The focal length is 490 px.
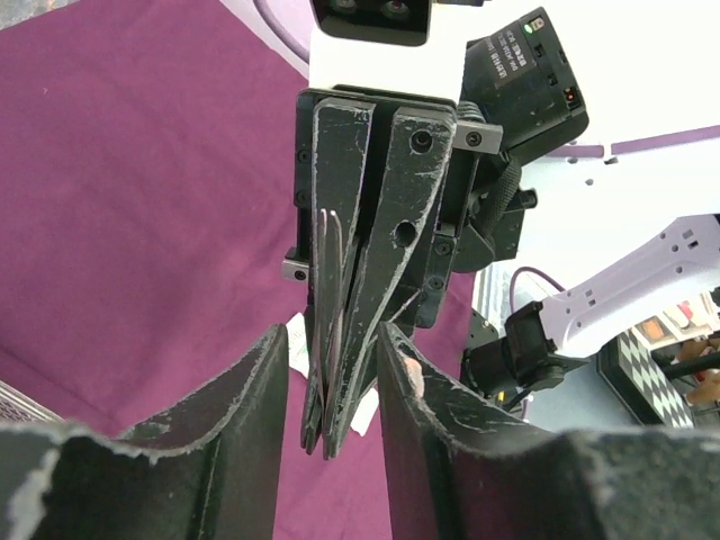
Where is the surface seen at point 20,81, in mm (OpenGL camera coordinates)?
(-295, 164, -405)

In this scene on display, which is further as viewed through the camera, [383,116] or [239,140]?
[239,140]

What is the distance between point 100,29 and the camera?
1.605ft

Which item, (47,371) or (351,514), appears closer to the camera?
(47,371)

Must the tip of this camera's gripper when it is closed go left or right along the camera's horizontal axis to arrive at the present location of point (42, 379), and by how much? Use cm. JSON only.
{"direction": "left", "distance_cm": 20.8}

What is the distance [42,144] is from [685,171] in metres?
0.476

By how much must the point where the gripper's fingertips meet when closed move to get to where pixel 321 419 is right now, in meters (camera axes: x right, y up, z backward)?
(-0.005, -0.032, -0.018)

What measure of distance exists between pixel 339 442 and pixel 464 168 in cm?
11.8

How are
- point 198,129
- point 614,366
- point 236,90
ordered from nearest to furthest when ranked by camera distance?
point 198,129, point 236,90, point 614,366

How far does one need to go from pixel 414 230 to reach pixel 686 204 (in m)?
0.239

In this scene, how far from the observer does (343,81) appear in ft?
0.628

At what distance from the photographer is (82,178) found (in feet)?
1.326

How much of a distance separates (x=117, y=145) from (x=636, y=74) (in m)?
0.636

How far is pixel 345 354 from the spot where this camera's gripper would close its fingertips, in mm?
22

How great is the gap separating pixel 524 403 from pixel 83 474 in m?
0.707

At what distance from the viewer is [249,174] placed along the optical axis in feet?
1.768

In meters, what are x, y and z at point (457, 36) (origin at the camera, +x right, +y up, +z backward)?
(0.035, 0.085, -0.177)

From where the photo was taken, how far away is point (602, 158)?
308mm

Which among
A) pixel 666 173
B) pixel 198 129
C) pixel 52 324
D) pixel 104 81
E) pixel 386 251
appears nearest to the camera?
pixel 386 251

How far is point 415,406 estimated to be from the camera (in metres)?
0.085

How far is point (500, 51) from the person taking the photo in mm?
240

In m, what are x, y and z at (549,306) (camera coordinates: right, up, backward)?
(0.202, -0.039, -0.529)

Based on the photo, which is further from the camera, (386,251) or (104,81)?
(104,81)

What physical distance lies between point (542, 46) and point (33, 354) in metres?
0.363

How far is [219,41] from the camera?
0.613 m

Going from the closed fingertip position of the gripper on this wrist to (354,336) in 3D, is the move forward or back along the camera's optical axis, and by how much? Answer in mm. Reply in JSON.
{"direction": "forward", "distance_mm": 20}

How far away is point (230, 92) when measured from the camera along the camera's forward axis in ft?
1.903
